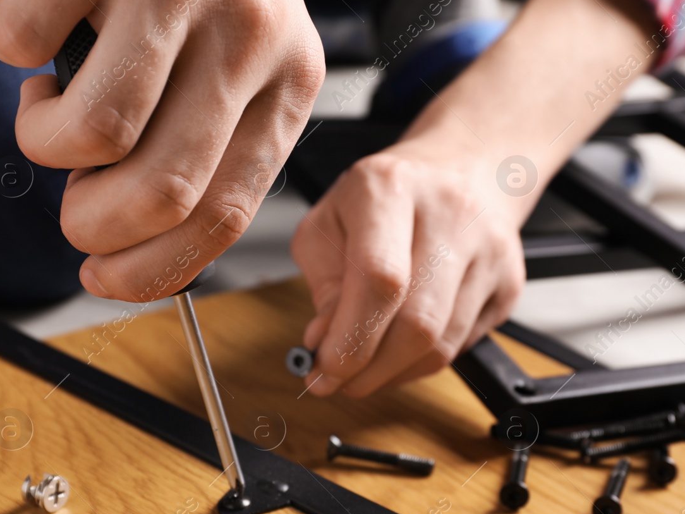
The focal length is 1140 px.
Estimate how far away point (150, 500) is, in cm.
43.9
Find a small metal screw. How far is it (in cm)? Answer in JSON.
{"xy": [638, 443], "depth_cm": 49.2}
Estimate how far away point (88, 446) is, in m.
0.465
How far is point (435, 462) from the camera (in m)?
0.485
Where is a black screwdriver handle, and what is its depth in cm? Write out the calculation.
Pixel: (69, 72)
Edge pixels: (69, 33), (200, 284)
Span in the image = sqrt((200 - 69)^2 + (284 - 33)^2) = 283 px
Actual span ≈ 8.6 cm
Depth = focal length * actual span / span in the image = 1140 * 8.6 / 283 = 34.6 cm
